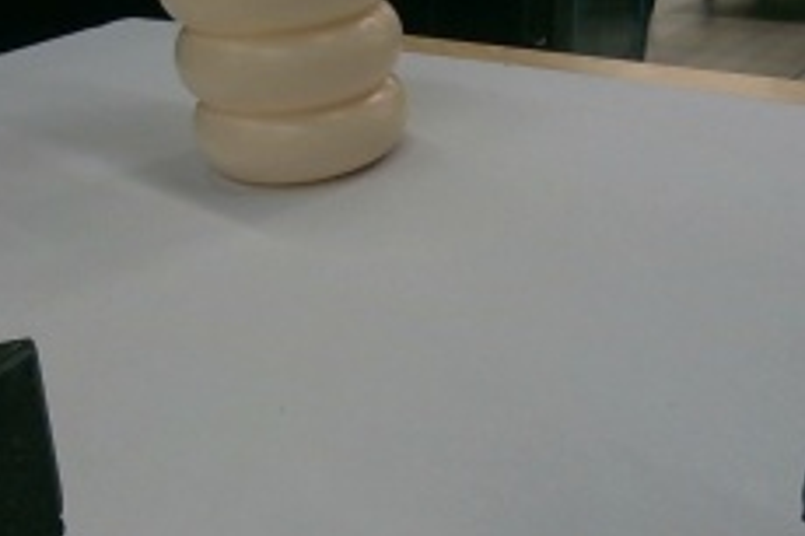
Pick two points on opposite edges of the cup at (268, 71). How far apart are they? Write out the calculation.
Actual size ≈ 9.4 cm
Edge pixels: (180, 71), (393, 71)
Apparent size = 393 - 180 = 213 px
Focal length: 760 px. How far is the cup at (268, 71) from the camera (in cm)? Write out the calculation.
Distance = focal length * actual size / apparent size = 760 * 9.4 / 213 = 33.5 cm
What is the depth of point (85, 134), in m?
0.438
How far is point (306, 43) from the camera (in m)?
0.310
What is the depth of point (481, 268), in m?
0.275
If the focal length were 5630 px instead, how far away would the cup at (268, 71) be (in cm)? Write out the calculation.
Distance = focal length * actual size / apparent size = 5630 * 9.4 / 213 = 248.5 cm
